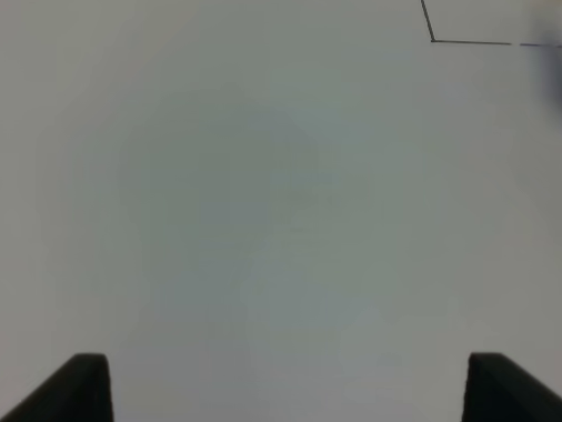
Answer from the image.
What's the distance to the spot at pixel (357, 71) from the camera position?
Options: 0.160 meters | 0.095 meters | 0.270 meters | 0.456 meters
0.456 meters
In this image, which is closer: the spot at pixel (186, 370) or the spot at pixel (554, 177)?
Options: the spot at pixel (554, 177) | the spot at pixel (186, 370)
the spot at pixel (186, 370)
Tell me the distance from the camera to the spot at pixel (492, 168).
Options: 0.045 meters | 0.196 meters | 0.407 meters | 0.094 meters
0.407 meters
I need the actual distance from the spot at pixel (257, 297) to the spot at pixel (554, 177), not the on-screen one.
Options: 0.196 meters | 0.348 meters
0.196 meters
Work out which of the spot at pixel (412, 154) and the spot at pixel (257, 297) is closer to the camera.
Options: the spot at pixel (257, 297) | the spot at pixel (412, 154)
the spot at pixel (257, 297)
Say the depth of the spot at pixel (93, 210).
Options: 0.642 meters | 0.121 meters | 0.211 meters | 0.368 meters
0.368 meters
